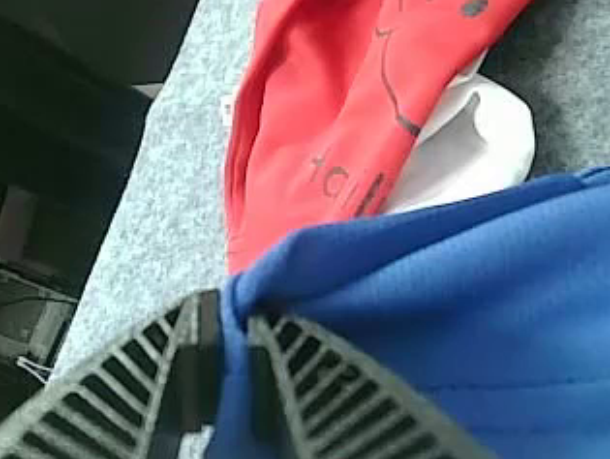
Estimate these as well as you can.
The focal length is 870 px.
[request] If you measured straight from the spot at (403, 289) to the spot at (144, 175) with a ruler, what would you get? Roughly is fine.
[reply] approx. 14 inches
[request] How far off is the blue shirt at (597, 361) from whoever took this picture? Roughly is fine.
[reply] approx. 5 inches
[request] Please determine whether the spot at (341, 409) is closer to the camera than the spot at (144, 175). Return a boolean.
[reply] true
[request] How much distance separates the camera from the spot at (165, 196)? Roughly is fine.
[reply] approx. 18 inches
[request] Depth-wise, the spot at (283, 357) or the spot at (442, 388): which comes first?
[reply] the spot at (283, 357)
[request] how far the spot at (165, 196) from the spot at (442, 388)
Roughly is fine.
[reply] approx. 13 inches
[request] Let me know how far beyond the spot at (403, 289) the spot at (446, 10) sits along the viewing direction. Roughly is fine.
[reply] approx. 7 inches
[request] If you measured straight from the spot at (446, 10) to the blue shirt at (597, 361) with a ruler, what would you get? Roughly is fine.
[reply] approx. 8 inches
